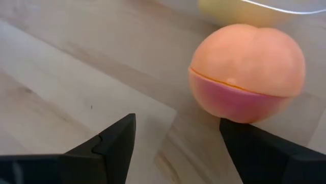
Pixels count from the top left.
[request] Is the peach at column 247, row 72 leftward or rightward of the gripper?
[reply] right
